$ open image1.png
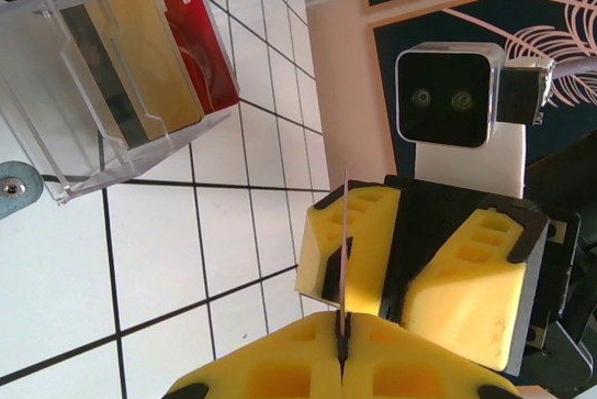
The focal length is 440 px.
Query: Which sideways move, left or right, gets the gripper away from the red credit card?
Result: right
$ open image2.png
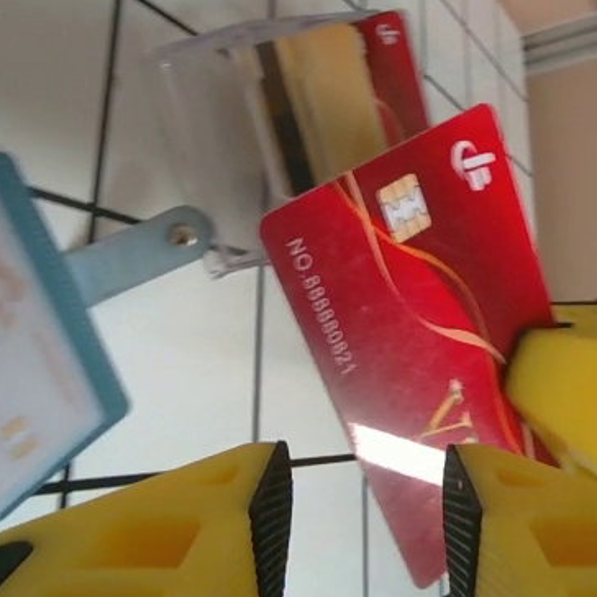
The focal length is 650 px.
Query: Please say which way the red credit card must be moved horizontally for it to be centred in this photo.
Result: left
